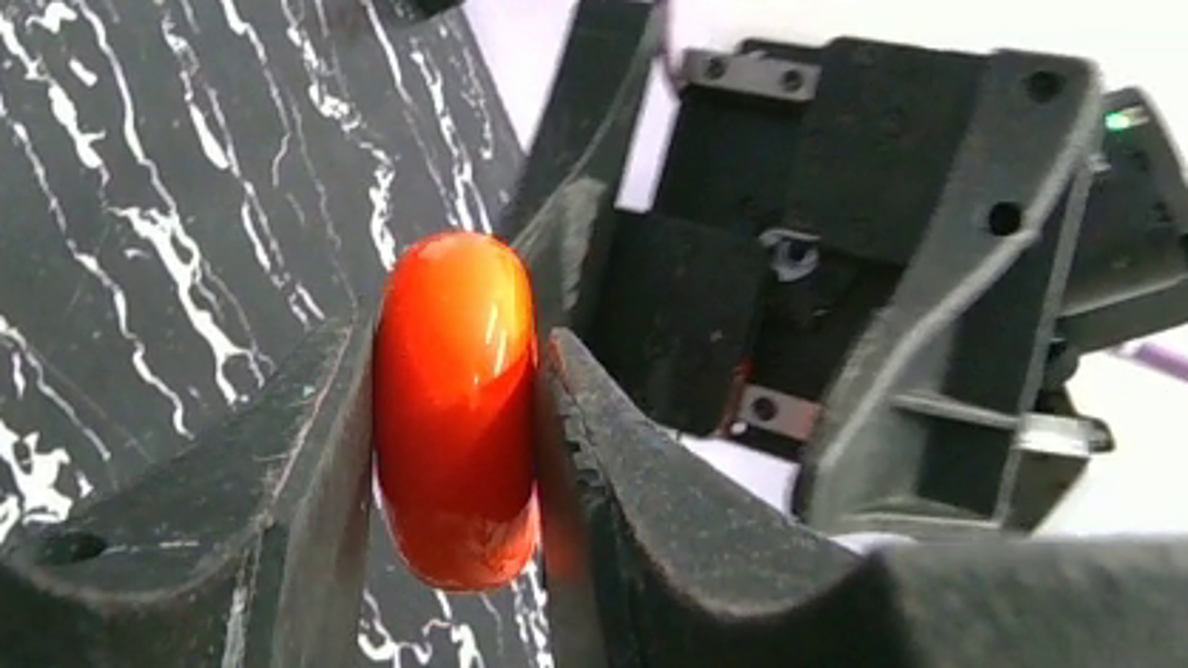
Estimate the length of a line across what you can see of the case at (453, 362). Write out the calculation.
Actual size ≈ 4.7 cm
Endpoints: (450, 231), (460, 589)
Size in pixels = sqrt((460 - 450)^2 + (589 - 231)^2) = 358 px
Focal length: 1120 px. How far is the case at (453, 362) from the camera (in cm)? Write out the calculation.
Distance = focal length * actual size / size in pixels = 1120 * 4.7 / 358 = 14.7 cm
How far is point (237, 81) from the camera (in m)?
0.458
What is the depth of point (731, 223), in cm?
27.4
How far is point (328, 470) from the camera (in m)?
0.100
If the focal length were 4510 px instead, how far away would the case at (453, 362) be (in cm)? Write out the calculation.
Distance = focal length * actual size / size in pixels = 4510 * 4.7 / 358 = 59.2 cm
